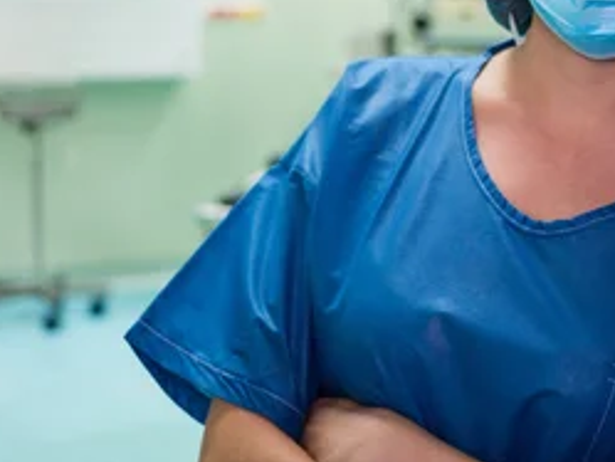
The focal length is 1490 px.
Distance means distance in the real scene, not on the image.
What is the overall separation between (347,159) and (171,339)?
217 millimetres

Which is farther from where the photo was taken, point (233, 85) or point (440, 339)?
point (233, 85)

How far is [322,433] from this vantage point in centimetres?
123

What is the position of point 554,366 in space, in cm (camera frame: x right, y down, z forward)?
(19, 10, 114)

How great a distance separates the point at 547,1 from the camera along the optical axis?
1.23 metres

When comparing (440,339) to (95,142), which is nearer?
(440,339)

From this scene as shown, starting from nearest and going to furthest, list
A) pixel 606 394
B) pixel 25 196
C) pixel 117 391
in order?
pixel 606 394 → pixel 117 391 → pixel 25 196

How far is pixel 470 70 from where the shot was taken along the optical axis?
133cm

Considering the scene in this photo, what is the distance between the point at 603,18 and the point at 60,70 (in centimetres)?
454

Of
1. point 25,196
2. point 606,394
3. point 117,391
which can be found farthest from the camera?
point 25,196

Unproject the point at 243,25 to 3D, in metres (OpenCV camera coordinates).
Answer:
(-0.26, -0.84, 6.09)

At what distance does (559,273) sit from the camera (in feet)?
3.87

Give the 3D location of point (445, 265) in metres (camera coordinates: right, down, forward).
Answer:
(0.11, 0.03, 1.20)

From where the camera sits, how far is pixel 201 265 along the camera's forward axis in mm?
1313

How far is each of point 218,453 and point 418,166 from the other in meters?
0.29

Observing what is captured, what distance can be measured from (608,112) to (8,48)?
14.7ft

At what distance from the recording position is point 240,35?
240 inches

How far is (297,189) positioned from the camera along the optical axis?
1.29 m

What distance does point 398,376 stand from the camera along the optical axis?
1200 millimetres

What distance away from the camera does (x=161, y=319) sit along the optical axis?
4.28 feet

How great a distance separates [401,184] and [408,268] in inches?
3.7

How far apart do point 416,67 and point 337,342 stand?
272mm

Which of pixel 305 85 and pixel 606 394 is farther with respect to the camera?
pixel 305 85
